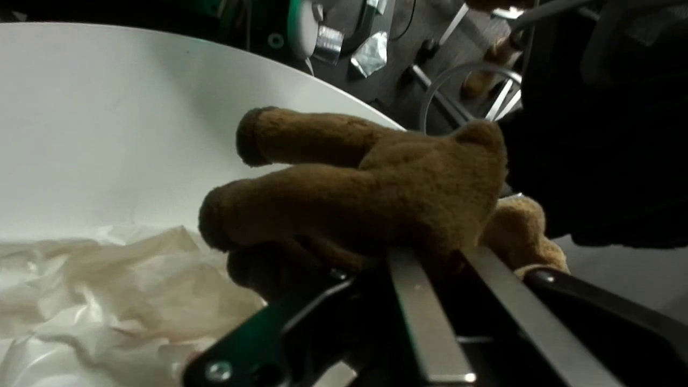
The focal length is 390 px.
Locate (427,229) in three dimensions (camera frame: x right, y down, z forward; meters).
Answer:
(0.023, 0.010, 0.113)

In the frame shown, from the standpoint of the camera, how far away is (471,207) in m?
0.12

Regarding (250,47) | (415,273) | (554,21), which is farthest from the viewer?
(554,21)

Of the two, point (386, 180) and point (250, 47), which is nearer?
point (386, 180)

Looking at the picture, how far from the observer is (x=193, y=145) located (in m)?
0.32

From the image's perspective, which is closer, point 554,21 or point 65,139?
point 65,139

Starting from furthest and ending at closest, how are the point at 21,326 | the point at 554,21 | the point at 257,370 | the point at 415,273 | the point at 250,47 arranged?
the point at 554,21 > the point at 250,47 > the point at 21,326 > the point at 415,273 > the point at 257,370

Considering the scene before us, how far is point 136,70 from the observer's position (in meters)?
0.32

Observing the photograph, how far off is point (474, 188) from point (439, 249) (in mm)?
22

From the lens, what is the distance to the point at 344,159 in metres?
0.14

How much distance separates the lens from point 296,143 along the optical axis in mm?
142

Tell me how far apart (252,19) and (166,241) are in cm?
29.1

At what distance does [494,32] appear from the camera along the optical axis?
171.9 cm

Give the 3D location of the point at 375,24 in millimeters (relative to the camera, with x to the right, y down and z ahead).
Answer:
(39, -222, 513)

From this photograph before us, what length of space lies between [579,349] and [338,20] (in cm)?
48.7

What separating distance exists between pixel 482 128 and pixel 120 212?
0.28 metres

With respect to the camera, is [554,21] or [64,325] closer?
[64,325]

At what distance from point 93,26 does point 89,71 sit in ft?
0.12

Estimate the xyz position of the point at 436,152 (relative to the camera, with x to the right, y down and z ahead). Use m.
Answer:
(0.028, -0.013, 0.123)

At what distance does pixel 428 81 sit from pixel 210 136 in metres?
1.33

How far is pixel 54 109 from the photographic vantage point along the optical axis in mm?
300

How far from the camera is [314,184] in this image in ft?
0.38

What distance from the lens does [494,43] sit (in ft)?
5.42
